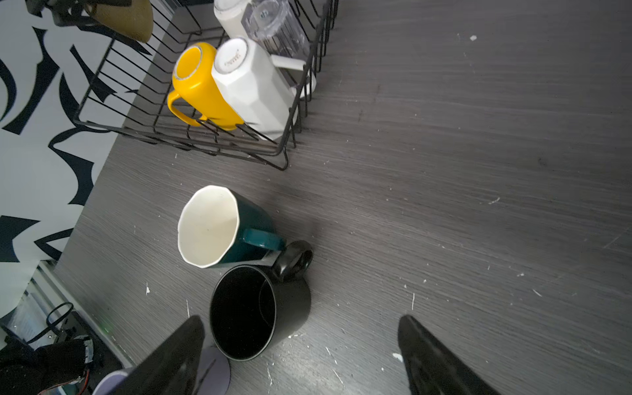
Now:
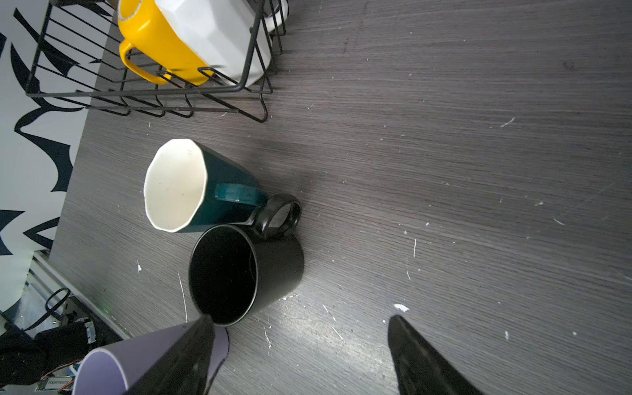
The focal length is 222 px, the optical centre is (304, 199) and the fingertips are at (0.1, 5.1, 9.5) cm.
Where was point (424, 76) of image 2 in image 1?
[426, 152]
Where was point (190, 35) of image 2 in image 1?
[236, 102]
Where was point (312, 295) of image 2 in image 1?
[316, 336]
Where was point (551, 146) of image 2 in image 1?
[530, 226]
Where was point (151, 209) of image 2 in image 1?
[183, 244]
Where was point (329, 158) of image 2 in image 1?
[340, 210]
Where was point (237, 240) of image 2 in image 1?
[255, 279]
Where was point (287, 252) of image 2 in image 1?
[299, 294]
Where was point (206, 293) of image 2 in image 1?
[225, 328]
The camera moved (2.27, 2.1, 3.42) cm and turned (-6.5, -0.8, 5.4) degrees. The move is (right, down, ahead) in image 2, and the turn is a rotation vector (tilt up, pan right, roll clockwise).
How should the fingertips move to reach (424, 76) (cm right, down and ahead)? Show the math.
In image 1: (426, 152)
Lens distortion: small, but non-square pixels can throw off triangulation
Depth ≈ 23.7 cm
Right of the camera ≈ 12.9 cm
Down from the camera ≈ -12.2 cm
From the fingertips = (right, down, depth) - fingertips = (12.9, -12.2, 23.7) - (0.1, 5.1, 9.5) = (12.8, -17.3, 14.2) cm
Between the fingers? no
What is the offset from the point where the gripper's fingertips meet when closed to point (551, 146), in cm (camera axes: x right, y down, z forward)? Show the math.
In image 1: (530, 226)
Lens distortion: small, but non-square pixels can throw off triangulation
Depth ≈ 18.9 cm
Right of the camera ≈ 21.2 cm
Down from the camera ≈ -4.2 cm
From the fingertips = (right, down, depth) - fingertips = (21.2, -4.2, 18.9) - (0.1, 5.1, 9.5) = (21.1, -9.3, 9.4) cm
Between the fingers? no
